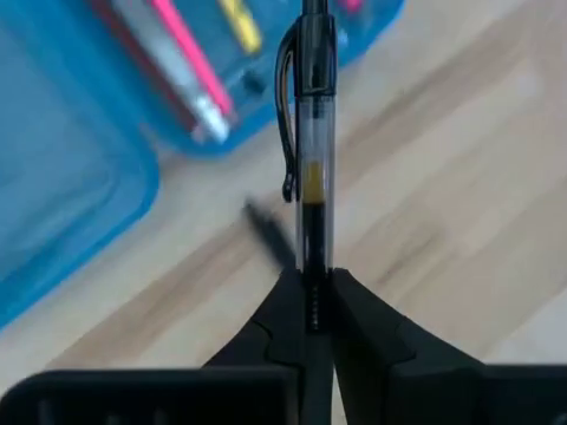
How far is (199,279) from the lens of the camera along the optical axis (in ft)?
0.627

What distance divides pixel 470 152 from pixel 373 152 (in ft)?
0.169

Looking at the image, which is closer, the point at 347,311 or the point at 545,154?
the point at 347,311

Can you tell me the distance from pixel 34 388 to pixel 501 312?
213mm

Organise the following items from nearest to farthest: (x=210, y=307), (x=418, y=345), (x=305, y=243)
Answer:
(x=418, y=345) → (x=305, y=243) → (x=210, y=307)

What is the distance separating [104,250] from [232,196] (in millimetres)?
70

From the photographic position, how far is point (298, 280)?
0.318 ft

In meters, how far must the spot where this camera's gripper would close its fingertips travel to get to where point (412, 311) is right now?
0.107

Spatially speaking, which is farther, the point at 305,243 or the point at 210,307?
the point at 210,307

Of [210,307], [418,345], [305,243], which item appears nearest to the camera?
[418,345]

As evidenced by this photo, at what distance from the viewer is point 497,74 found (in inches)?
8.12

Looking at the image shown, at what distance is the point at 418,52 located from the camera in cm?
20.5

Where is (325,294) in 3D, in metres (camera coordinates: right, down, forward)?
(0.010, 0.020, 0.094)

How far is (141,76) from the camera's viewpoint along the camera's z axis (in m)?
0.188

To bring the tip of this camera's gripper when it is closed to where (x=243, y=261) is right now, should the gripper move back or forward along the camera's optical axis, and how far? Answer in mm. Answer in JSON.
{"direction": "forward", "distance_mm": 83}

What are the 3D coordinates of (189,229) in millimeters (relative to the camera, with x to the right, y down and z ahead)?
(-48, 9, 193)

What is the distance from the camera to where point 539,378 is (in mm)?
36

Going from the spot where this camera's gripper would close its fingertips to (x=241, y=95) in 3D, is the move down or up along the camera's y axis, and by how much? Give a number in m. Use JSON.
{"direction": "up", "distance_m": 0.080}

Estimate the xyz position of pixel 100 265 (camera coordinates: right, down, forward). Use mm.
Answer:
(-92, 26, 190)

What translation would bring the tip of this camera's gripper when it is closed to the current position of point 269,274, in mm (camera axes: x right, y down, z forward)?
(-15, 11, 83)

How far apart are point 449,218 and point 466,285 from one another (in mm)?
35

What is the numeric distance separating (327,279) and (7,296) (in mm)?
173

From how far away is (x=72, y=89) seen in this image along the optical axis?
7.63 inches

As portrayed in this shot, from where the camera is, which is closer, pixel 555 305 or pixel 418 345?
pixel 418 345

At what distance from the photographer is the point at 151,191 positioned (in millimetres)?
192

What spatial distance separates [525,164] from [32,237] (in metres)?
0.257

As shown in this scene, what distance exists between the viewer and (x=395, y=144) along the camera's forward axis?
0.658ft
